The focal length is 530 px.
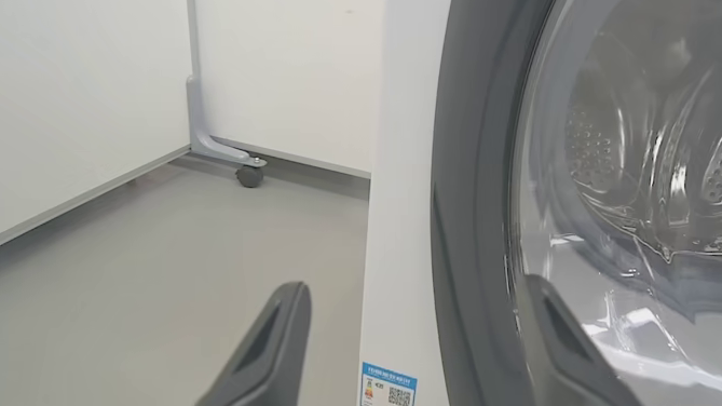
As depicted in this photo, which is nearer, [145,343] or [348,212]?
[145,343]

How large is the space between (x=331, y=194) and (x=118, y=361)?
2.121 feet

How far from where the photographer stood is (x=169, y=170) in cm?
135.6

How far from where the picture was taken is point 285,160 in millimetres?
1291

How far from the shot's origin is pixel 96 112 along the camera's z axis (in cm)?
104.0

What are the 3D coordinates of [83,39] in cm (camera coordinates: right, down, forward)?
(-48.0, -28.4, 97.2)

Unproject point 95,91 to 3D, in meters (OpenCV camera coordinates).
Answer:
(-0.486, -0.205, 1.023)

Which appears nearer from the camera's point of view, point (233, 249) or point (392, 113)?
point (392, 113)

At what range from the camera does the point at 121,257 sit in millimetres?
995

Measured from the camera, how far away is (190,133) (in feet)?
4.328

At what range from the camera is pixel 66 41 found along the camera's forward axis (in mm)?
940

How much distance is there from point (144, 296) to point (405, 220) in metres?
0.583

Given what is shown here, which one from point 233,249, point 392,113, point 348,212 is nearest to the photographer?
point 392,113

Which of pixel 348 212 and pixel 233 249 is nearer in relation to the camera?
pixel 233 249

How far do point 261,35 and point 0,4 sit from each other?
48.2 centimetres

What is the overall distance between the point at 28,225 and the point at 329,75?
0.630m

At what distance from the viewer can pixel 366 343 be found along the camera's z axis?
0.568 metres

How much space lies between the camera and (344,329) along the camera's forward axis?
0.845 meters

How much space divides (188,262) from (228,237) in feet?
0.379

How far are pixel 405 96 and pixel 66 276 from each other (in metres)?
0.756

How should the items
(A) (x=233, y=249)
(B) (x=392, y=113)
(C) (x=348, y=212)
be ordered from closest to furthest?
1. (B) (x=392, y=113)
2. (A) (x=233, y=249)
3. (C) (x=348, y=212)

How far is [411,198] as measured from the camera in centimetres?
47.1

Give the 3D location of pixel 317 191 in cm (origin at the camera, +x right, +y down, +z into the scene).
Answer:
(-10.1, -2.7, 130.8)
